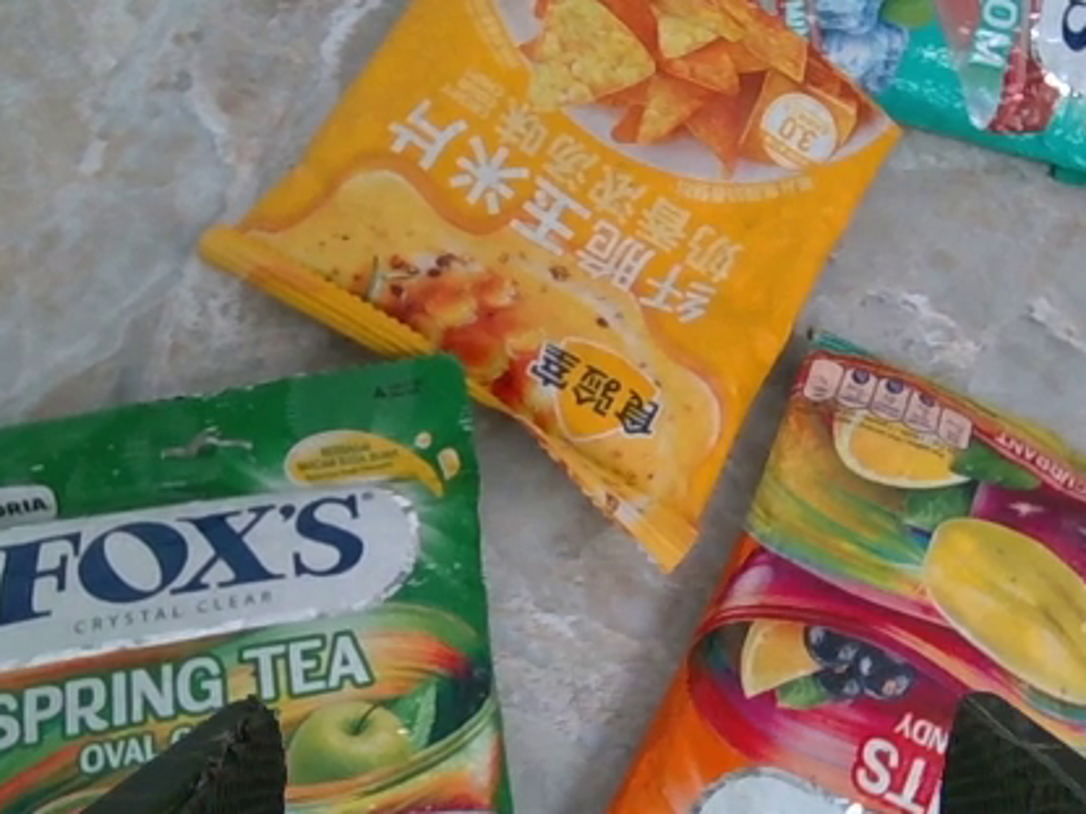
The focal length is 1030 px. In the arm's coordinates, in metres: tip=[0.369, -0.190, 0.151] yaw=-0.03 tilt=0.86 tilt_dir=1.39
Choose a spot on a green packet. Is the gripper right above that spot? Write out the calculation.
Green packet: at (71, 585)
Spot straight below the gripper: (507, 776)
Gap right in the picture ≈ -0.090 m
Gap up in the picture ≈ 0.035 m
Picture right, in the arm's axes = (cos(yaw), sin(yaw)) = (cos(-0.03), sin(-0.03)) = (1.000, -0.030)
Picture up, in the arm's axes = (-sin(yaw), cos(yaw)) = (0.030, 1.000)
Move = gap right × picture right + gap up × picture up = -0.090 × (1.000, -0.030) + 0.035 × (0.030, 1.000) = (-0.089, 0.038) m
New position = tip + move = (0.369, -0.190) + (-0.089, 0.038) = (0.280, -0.152) m
Distance to move = √((-0.089)² + 0.038²) = 0.097 m
Lined up (within 0.02 m)? 0.097 ≥ 0.02, so no
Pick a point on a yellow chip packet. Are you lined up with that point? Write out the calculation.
Yellow chip packet: at (588, 176)
Spot straight below the gripper: (507, 776)
Gap right in the picture ≈ 0.016 m
Gap up in the picture ≈ 0.143 m
Picture right, in the arm's axes = (cos(yaw), sin(yaw)) = (cos(-0.03), sin(-0.03)) = (1.000, -0.030)
Picture up, in the arm's axes = (-sin(yaw), cos(yaw)) = (0.030, 1.000)
Move = gap right × picture right + gap up × picture up = 0.016 × (1.000, -0.030) + 0.143 × (0.030, 1.000) = (0.020, 0.143) m
New position = tip + move = (0.369, -0.190) + (0.020, 0.143) = (0.389, -0.047) m
Distance to move = √(0.020² + 0.143²) = 0.144 m
Lined up (within 0.02 m)? 0.144 ≥ 0.02, so no
